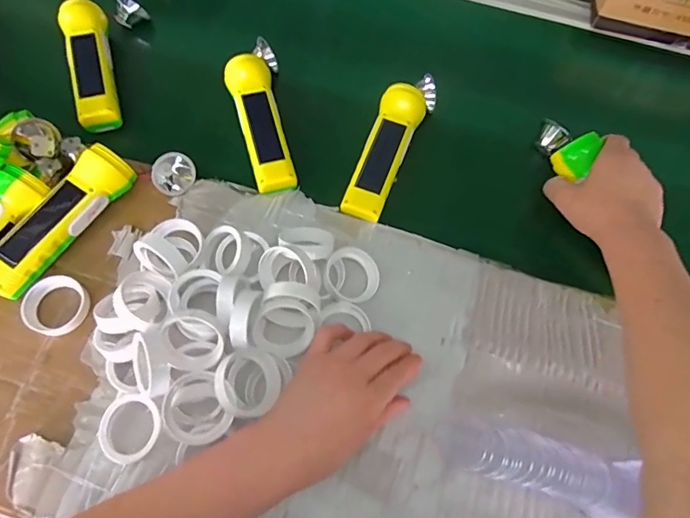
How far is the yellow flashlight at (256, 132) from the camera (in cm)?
50.0
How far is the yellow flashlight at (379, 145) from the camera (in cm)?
49.4
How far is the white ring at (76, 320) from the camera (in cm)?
42.7
